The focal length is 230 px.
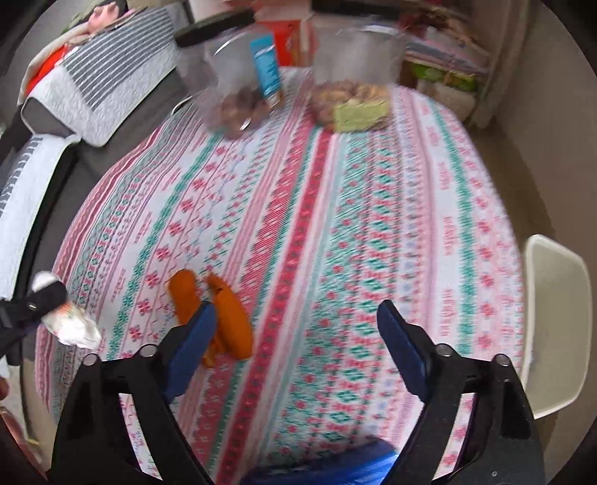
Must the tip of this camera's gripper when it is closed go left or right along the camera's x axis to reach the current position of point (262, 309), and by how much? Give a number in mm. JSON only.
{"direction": "left", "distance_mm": 30}

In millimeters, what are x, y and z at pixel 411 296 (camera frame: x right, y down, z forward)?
(91, 43, 168)

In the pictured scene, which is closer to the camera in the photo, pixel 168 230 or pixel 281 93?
pixel 168 230

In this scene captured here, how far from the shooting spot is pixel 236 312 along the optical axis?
6.17 inches

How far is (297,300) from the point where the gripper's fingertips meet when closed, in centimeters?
4.9

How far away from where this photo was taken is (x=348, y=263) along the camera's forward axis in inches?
7.34

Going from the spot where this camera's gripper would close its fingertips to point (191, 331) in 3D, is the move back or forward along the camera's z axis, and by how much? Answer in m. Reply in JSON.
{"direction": "back", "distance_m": 0.051}

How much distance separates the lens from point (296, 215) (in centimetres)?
21.0

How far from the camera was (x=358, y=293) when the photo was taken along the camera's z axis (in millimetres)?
175

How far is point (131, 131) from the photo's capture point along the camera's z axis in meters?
0.55

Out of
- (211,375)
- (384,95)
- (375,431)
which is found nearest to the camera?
(375,431)

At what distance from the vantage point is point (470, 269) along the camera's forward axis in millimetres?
171

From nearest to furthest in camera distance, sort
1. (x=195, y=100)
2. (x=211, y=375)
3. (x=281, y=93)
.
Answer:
1. (x=211, y=375)
2. (x=195, y=100)
3. (x=281, y=93)

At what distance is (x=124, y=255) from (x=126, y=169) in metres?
0.18

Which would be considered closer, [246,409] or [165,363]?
[165,363]

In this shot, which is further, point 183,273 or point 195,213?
point 195,213

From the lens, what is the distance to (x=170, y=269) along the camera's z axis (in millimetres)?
196

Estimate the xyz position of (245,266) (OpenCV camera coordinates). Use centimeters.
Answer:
(-4.6, 2.0, 19.3)

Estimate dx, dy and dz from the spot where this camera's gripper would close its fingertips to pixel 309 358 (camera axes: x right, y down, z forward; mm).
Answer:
(6, 50, 28)

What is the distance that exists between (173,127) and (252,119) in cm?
17.7

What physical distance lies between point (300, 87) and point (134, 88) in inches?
24.71

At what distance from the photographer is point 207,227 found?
0.21 metres

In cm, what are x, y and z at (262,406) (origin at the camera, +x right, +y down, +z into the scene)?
(-2.9, 12.5, 14.2)

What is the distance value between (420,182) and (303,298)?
0.542 feet

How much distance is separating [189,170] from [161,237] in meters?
0.10

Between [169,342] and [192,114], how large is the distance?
0.38 m

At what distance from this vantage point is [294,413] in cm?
13.8
